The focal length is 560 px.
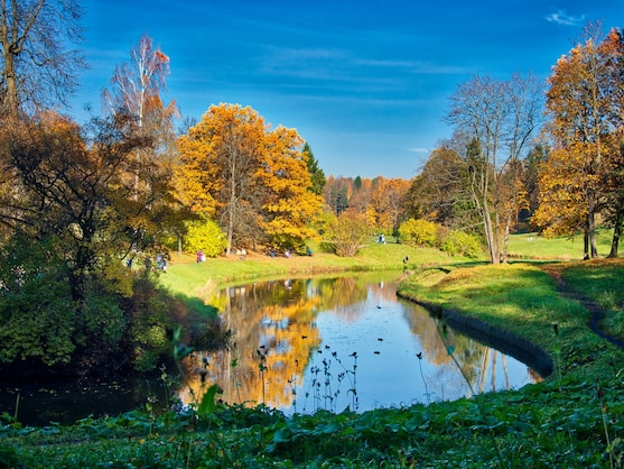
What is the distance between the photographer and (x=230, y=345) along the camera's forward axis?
16428 mm

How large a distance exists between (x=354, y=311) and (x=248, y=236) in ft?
60.4

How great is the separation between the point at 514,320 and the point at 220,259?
22713 millimetres

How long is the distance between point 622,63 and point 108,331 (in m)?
25.4

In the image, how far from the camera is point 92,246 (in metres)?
13.3

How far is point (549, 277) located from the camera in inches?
966

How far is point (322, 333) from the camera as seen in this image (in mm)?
18661

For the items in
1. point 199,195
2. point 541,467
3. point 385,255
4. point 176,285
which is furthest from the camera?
point 385,255

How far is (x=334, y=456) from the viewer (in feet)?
15.3

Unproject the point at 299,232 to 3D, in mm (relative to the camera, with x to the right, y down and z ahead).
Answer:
(-901, -123, 41149)

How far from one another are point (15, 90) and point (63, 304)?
5245 mm

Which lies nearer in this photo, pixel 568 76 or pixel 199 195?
pixel 568 76

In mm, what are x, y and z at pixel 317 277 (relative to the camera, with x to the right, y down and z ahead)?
(356, 2763, 36194)

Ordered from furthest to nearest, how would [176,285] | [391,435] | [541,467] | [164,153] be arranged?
1. [164,153]
2. [176,285]
3. [391,435]
4. [541,467]

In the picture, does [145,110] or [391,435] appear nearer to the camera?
[391,435]

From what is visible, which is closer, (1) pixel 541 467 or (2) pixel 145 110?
(1) pixel 541 467

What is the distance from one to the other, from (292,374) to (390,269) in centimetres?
3021

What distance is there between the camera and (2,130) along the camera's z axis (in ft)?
41.4

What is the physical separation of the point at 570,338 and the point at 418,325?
22.2ft

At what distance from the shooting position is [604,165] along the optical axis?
1062 inches

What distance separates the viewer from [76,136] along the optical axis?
13322 mm

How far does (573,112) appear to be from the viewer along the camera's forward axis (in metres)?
28.2

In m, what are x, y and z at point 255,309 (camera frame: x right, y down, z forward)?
(-2.34, 3.11, 23.57)
